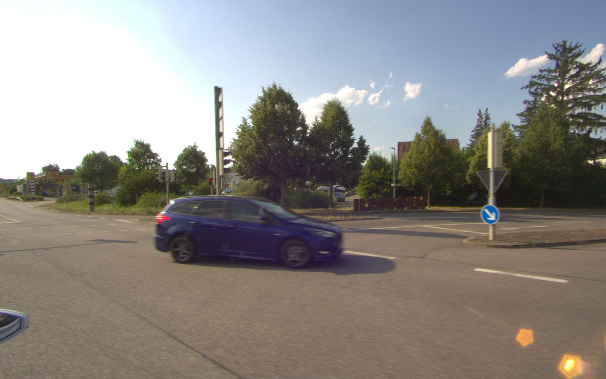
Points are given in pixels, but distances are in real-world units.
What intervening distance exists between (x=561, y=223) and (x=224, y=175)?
2052 cm

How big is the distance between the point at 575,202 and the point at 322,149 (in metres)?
27.6

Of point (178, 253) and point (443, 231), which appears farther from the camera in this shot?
point (443, 231)

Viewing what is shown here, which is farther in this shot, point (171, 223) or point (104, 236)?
point (104, 236)

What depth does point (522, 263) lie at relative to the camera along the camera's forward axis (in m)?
6.83

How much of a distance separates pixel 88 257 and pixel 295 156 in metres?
16.8

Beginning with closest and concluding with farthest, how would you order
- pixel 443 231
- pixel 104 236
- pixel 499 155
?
pixel 499 155
pixel 104 236
pixel 443 231

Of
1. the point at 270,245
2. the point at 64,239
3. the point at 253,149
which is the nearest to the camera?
the point at 270,245

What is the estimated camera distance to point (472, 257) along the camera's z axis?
745 cm

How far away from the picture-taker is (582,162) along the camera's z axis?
96.8ft

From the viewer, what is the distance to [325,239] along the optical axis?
652 centimetres

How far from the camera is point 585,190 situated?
3140cm

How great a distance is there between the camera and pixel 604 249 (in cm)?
934

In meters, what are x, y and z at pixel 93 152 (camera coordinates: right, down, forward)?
(-35.63, -7.04, 52.61)

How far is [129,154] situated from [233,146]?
32016 millimetres

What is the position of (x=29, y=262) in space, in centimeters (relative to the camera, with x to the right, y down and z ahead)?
(-629, 149, 713)

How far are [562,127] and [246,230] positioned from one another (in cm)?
3508

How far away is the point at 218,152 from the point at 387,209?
15.9m

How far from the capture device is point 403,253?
795cm

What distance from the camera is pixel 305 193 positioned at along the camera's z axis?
108 feet

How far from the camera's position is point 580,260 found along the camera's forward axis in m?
7.37

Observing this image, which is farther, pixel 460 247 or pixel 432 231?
pixel 432 231

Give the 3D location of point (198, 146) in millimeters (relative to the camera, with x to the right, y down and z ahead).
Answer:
(-15606, -6940, 45979)
